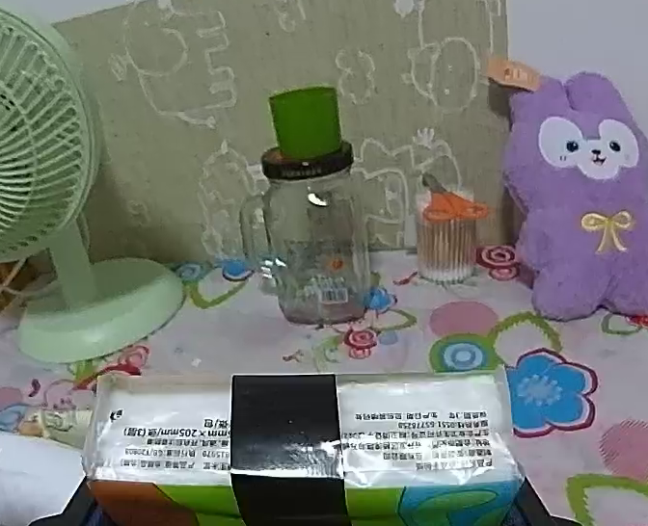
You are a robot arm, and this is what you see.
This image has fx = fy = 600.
Where along the depth axis is the taped tissue pack at pixel x=302, y=469, counting from the camera? ~87 millimeters
the surface at x=154, y=273 vs the surface at x=350, y=494, which is further away the surface at x=154, y=273
Estimate the distance between the camera and the surface at x=369, y=241. ~613 millimeters
Find the depth of the surface at x=37, y=275. ~665 millimeters
